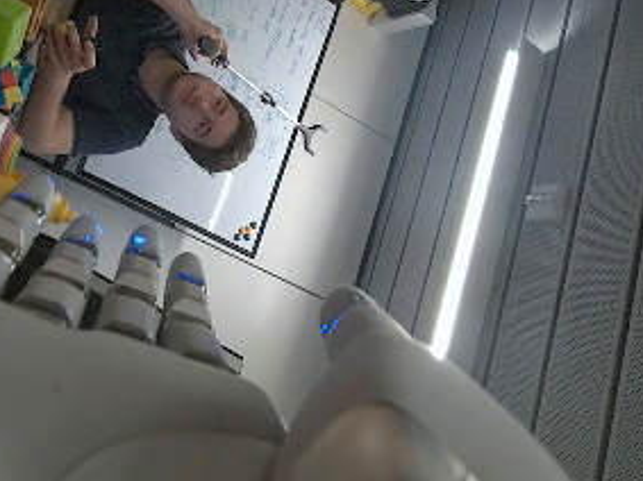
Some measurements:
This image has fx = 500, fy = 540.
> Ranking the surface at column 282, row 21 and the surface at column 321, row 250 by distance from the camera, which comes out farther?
the surface at column 321, row 250
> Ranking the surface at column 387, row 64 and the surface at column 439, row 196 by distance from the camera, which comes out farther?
the surface at column 387, row 64
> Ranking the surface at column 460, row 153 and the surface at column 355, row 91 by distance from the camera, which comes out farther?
the surface at column 355, row 91
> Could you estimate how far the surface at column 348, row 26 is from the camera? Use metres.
2.82 metres
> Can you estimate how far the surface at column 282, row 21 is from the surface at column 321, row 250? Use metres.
1.06 metres
